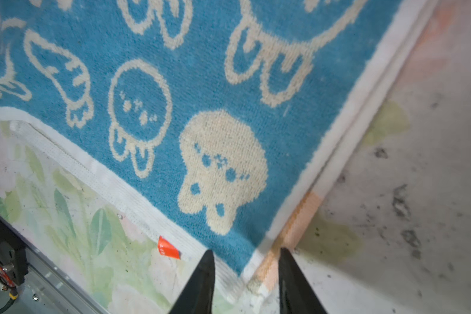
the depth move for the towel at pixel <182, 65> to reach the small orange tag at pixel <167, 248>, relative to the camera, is farther
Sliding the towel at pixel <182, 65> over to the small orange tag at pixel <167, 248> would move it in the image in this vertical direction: down.
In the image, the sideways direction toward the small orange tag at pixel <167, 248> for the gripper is left.
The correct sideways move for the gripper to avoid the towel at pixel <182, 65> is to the right.
